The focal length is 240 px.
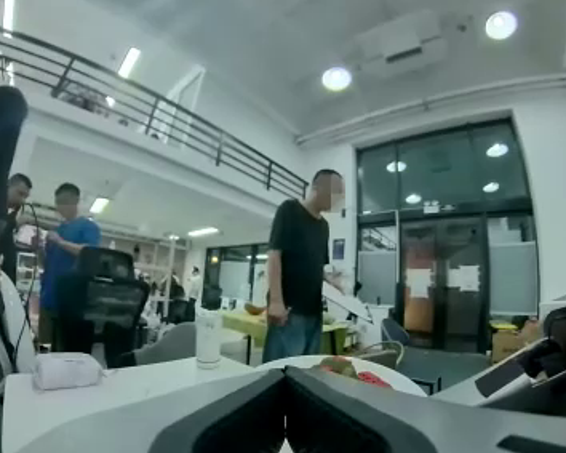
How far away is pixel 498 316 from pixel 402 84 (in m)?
5.061

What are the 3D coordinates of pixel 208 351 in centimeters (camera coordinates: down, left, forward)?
(40.5, 24.3, 70.5)

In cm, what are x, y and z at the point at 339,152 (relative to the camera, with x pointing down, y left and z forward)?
(-185.0, -141.2, 591.1)

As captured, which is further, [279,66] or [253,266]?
[253,266]

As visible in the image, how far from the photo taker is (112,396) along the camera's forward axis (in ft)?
1.342

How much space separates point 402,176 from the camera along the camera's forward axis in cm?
514.2

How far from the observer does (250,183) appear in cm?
449.4

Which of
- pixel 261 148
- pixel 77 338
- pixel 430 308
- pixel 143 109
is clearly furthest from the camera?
pixel 261 148

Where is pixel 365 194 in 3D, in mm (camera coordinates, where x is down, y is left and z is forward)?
(-776, -1950, 5610)

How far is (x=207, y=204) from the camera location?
14.147 feet

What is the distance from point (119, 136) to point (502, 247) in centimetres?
639.0

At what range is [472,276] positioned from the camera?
12.508ft

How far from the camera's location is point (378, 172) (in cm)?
555.1

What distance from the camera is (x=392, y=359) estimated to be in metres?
0.809

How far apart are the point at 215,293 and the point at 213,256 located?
111.0cm

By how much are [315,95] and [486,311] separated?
5.741 meters

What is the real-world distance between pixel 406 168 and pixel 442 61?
2390 mm

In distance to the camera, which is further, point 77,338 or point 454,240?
point 454,240

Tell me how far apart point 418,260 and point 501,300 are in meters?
1.769

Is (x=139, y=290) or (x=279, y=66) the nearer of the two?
(x=139, y=290)

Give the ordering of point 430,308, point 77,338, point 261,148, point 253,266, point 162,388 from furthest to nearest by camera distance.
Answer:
point 253,266 > point 261,148 > point 430,308 > point 77,338 > point 162,388

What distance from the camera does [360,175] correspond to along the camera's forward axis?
19.060 ft

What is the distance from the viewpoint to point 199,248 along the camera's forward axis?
268.11 inches
